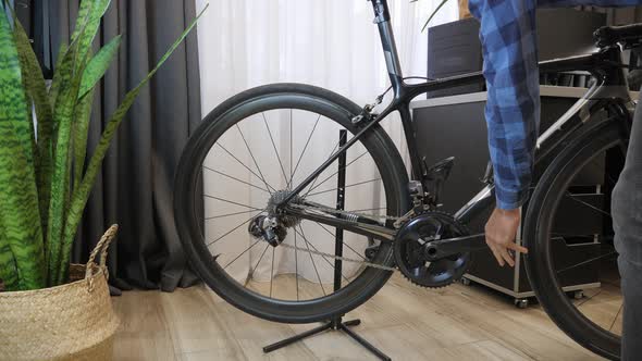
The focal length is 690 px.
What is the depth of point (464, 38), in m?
2.494
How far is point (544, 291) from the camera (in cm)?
186.3
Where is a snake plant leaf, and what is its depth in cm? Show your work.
Pixel: (102, 150)
Endpoints: (59, 278), (207, 4)
Size in the image = √((207 - 59)² + (278 - 4)²) = 311 px
True size ≈ 75.0 cm
Depth = focal length · true size / size in the image = 690 · 75.0 / 311 = 166.4 cm
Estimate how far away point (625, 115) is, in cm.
181.3
